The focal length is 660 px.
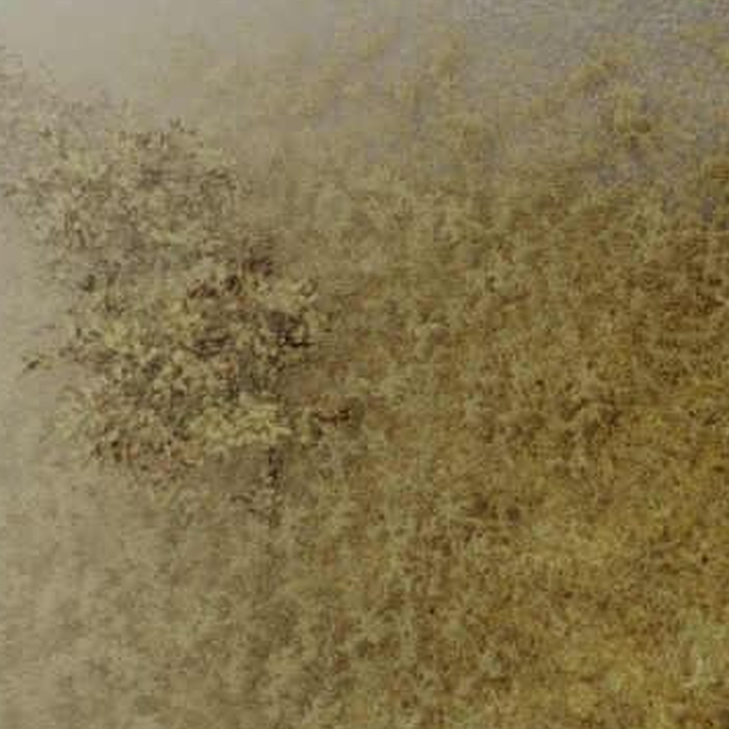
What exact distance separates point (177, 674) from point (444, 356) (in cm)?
445

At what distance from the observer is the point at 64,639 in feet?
29.9

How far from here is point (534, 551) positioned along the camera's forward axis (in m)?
6.25

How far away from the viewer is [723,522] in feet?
17.5

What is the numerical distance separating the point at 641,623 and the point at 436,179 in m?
5.76

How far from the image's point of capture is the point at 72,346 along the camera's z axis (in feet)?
22.4

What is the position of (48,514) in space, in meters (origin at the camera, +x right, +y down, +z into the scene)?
(-4.28, 2.00, 10.28)

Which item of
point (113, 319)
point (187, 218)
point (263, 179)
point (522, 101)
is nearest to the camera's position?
point (113, 319)

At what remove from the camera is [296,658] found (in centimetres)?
717

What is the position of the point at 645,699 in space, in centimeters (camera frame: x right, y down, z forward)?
(234, 273, 541)

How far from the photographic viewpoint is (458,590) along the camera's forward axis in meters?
6.53

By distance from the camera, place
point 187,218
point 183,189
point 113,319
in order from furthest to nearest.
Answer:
point 183,189 > point 187,218 > point 113,319

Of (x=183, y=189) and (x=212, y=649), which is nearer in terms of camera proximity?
(x=212, y=649)

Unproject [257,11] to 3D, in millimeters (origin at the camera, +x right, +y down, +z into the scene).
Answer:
(-1976, -6780, 12364)

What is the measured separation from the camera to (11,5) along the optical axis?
1937 centimetres

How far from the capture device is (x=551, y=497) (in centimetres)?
638

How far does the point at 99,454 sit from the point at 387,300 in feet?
12.0

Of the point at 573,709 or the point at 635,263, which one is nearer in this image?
the point at 573,709

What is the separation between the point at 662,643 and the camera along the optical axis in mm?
5456

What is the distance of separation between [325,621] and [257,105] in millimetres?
7744

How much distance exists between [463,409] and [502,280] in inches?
60.0

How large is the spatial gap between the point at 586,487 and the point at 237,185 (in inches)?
255

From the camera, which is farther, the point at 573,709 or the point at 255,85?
the point at 255,85
